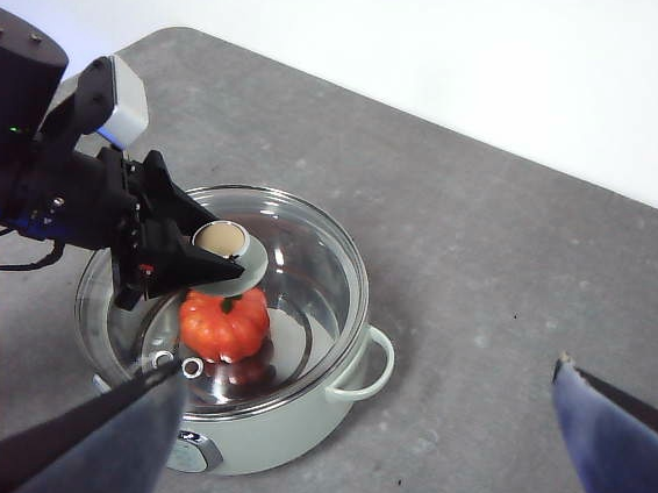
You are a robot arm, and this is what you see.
Straight-line range from the fingertips to the pot near (x=283, y=430): 31.1 centimetres.
Straight-line range from the fingertips to the orange pumpkin near (x=224, y=323): 35.5 centimetres.
